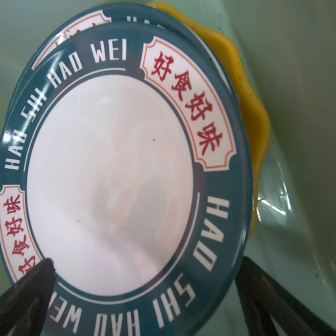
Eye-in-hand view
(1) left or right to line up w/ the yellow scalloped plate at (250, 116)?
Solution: right
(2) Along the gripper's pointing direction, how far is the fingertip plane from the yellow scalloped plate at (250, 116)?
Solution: 3.8 centimeters
